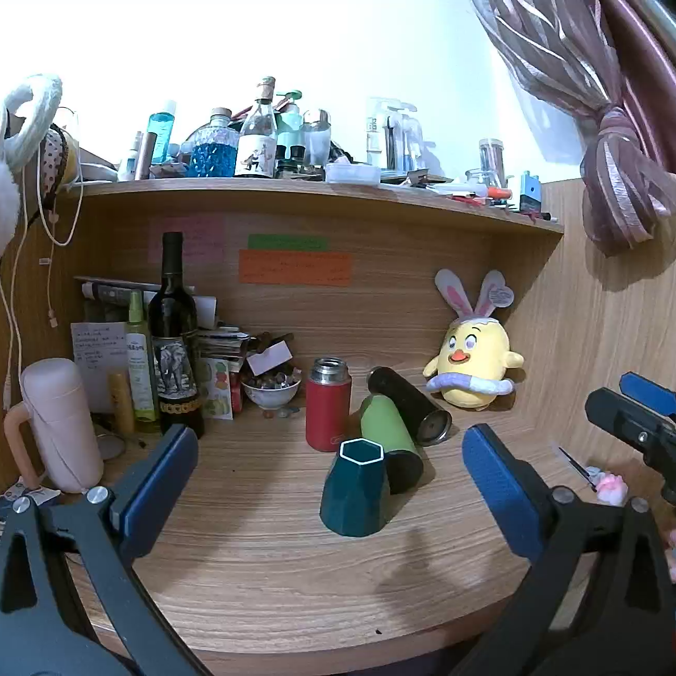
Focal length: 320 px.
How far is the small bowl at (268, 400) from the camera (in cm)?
56.3
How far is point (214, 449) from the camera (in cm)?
42.0
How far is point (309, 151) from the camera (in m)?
0.431
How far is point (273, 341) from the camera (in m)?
0.553
